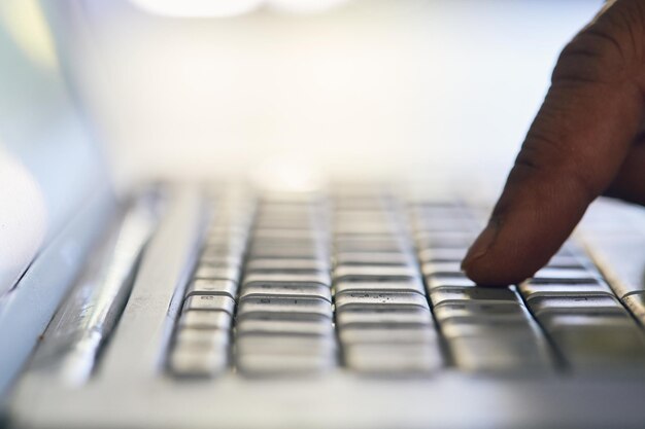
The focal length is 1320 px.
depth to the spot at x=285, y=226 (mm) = 298
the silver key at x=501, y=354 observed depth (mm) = 223
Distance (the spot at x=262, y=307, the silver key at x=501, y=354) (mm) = 46
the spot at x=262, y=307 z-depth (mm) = 243
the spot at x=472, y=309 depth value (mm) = 244
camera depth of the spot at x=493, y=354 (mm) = 223
